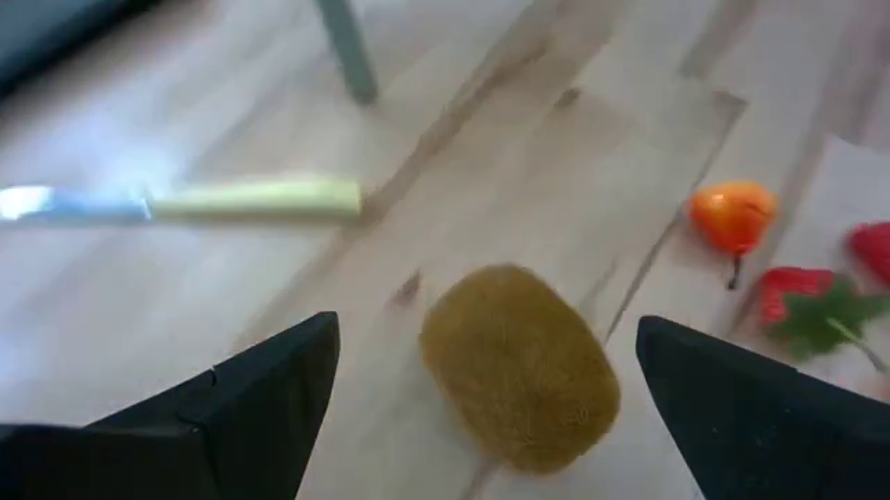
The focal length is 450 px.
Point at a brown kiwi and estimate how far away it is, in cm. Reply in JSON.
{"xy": [519, 364], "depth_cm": 13.8}
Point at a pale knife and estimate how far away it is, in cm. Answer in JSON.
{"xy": [188, 204], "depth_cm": 22.2}
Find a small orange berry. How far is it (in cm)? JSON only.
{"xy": [734, 215], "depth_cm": 18.9}
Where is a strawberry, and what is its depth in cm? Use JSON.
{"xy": [797, 297], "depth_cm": 16.9}
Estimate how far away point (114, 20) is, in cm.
30.2
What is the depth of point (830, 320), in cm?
16.4
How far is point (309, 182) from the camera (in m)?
0.219
